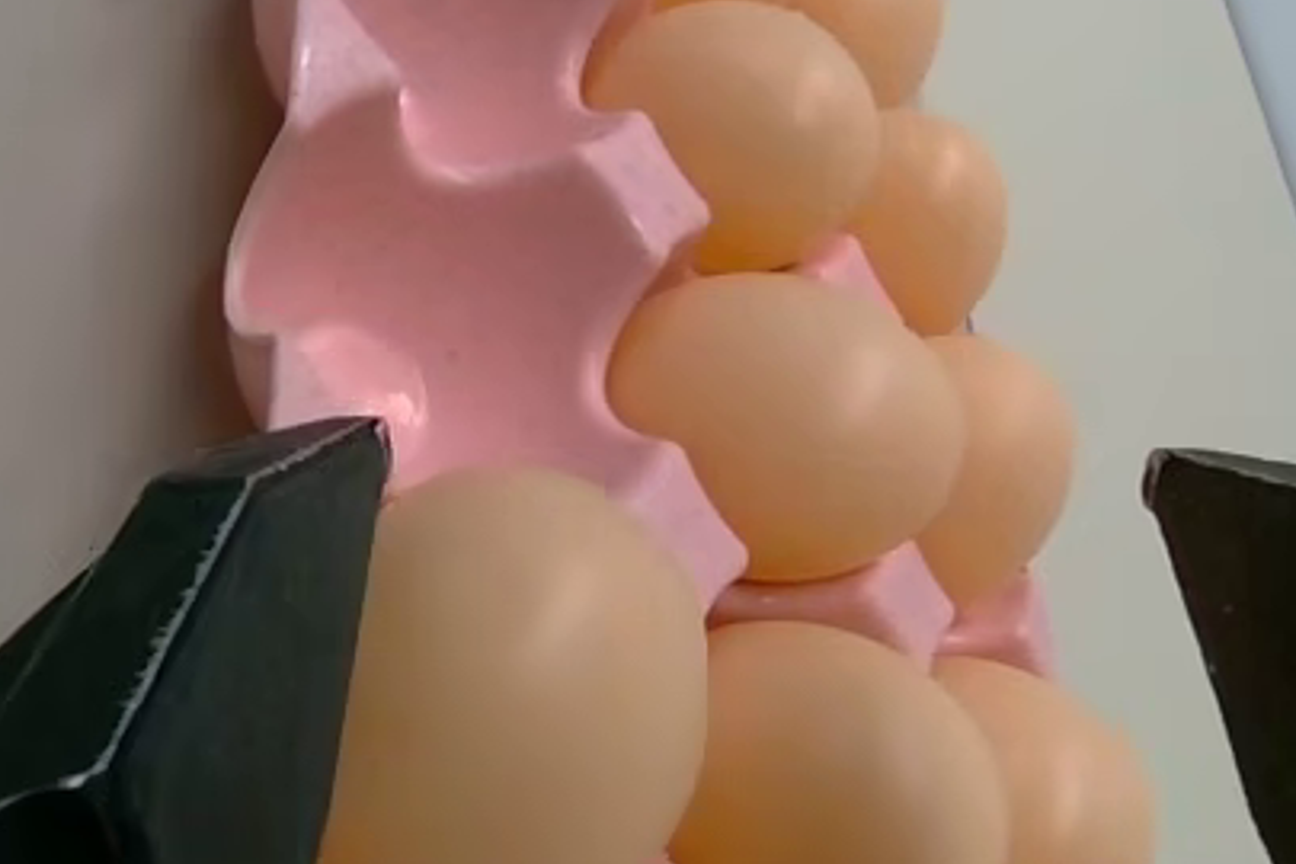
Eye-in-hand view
Judging by the image, how wide do you think the egg located at (811, 411) is, in m? about 0.039 m
If I'm looking through this camera, how far away is the egg located at (811, 411), in m? about 0.144 m
